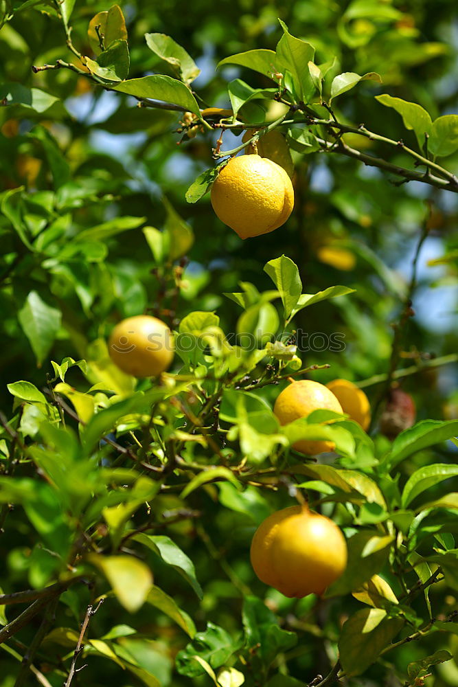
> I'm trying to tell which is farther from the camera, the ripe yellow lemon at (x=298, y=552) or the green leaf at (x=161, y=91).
the green leaf
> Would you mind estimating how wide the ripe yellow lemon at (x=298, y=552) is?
about 6.8 cm
